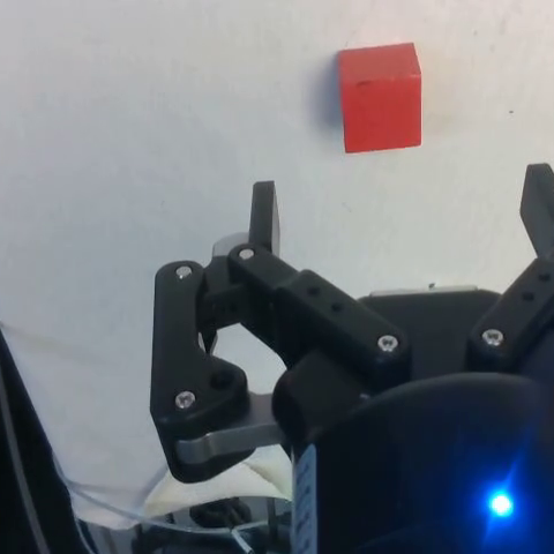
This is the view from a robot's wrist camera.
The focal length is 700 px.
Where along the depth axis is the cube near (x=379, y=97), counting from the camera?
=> 43.0 cm
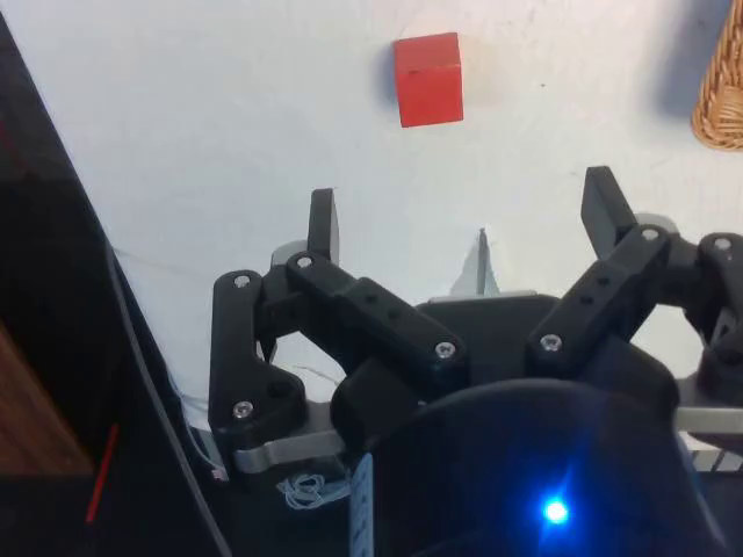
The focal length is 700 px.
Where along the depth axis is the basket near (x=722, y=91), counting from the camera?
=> 53.4 cm
